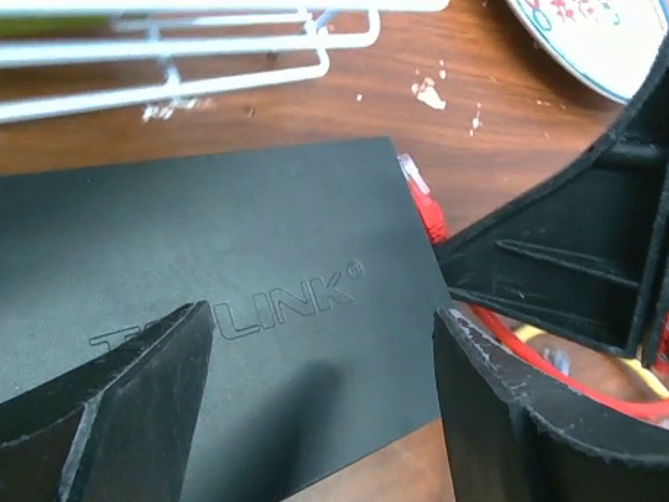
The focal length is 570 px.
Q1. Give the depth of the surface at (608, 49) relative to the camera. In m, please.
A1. Its depth is about 0.367 m.

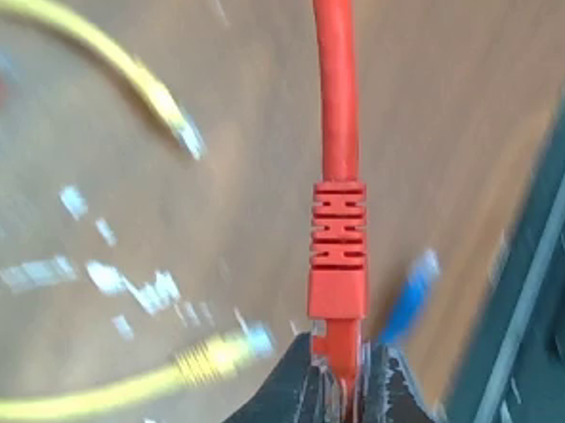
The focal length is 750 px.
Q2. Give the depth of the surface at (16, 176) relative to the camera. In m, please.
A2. Its depth is about 0.328 m.

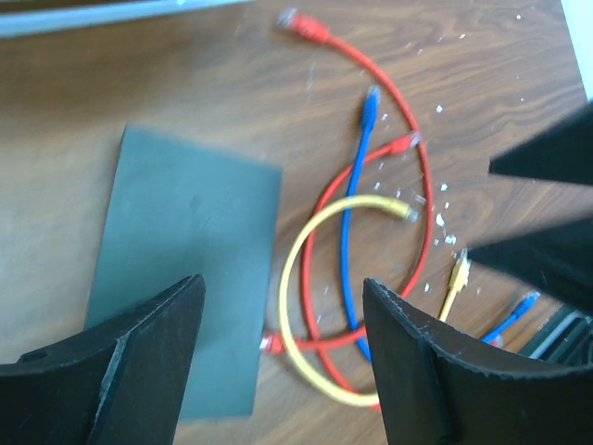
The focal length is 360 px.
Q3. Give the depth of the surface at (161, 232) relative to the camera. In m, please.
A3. Its depth is about 0.202 m.

